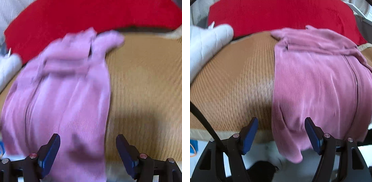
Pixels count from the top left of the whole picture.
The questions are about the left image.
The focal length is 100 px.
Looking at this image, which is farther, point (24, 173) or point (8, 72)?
point (8, 72)

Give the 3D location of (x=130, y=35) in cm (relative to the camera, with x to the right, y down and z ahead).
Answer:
(15.3, -22.1, 34.4)

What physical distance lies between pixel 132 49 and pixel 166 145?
0.249m

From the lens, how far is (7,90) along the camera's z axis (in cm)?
41.4

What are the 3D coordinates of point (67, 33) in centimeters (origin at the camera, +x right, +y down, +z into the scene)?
(-12.4, -32.3, 49.9)

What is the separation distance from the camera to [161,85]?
0.149 metres

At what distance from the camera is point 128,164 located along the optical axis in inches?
2.36

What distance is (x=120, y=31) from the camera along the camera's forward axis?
1.345ft

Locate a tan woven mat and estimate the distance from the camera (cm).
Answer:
(161, 90), 14.4 cm

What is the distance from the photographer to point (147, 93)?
150mm

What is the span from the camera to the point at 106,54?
27.1cm

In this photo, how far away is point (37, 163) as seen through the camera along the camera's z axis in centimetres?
5.4

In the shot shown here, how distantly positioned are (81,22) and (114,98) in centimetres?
47.9

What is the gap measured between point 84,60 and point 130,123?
17.7cm

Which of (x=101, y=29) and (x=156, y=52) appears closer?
(x=156, y=52)

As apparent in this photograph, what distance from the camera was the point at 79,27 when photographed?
1.541ft

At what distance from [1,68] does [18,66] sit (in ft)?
0.437

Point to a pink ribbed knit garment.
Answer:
[58,106]

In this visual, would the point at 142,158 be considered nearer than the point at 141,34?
Yes
